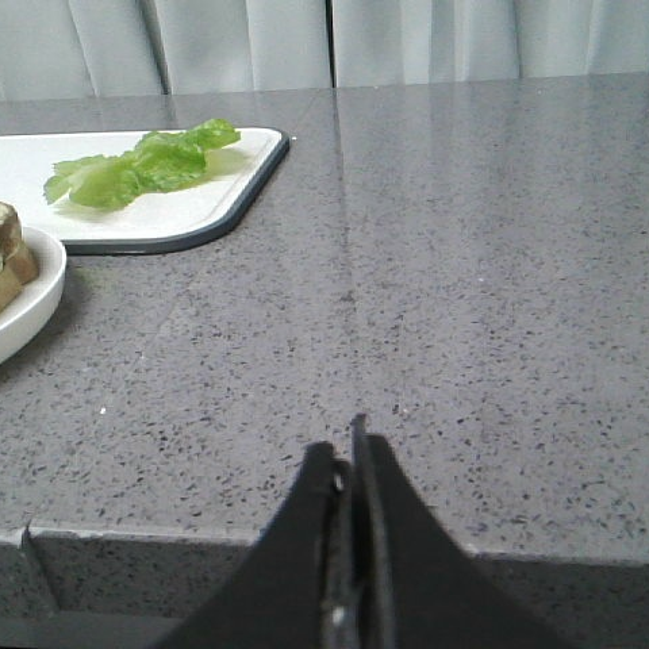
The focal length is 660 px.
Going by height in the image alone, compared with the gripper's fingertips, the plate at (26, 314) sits higher.
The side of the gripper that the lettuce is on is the left.
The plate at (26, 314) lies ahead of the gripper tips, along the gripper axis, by 17.0 centimeters.
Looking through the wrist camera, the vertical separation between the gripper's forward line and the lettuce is 0.4 centimeters up.
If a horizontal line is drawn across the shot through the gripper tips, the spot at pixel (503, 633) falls below it.
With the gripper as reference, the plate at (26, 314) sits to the left.
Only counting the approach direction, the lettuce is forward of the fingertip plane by 36.9 centimeters.
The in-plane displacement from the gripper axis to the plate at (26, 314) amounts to 13.7 centimeters left and 3.2 centimeters down.
